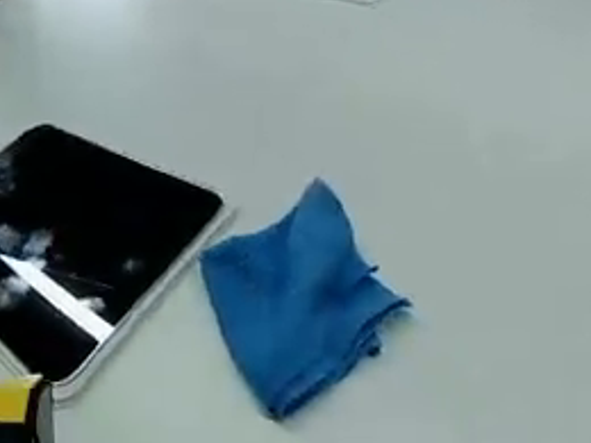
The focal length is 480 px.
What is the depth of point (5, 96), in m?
0.456
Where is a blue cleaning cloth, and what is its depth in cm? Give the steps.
Location: (301, 305)
Endpoints: (227, 347), (358, 256)
Span in pixels = sqrt((358 - 227)**2 + (347 - 256)**2) = 160 px
True span ~ 8.1 cm
Distance = focal length * true span / span in pixels = 480 * 8.1 / 160 = 24.3 cm
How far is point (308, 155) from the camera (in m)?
0.338
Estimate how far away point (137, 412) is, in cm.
19.6
